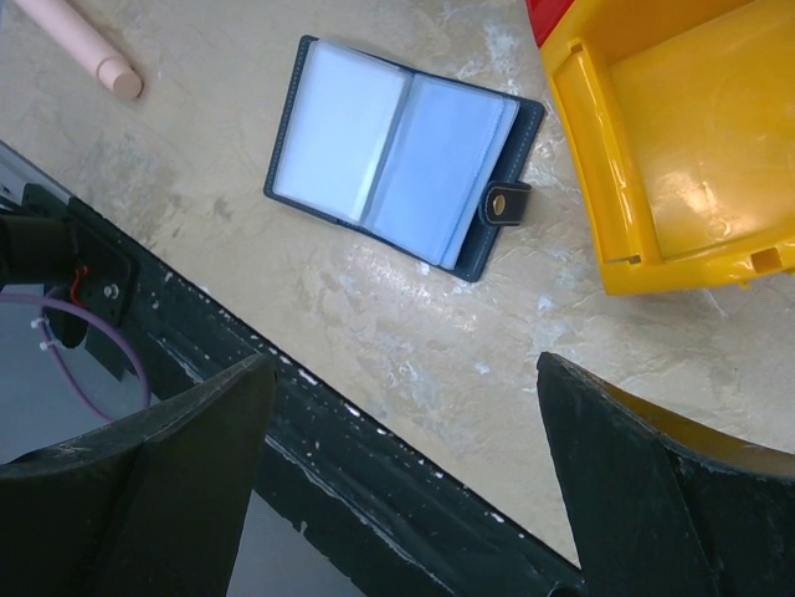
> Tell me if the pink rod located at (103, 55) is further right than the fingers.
no
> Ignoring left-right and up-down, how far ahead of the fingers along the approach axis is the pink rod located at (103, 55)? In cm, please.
33.5 cm
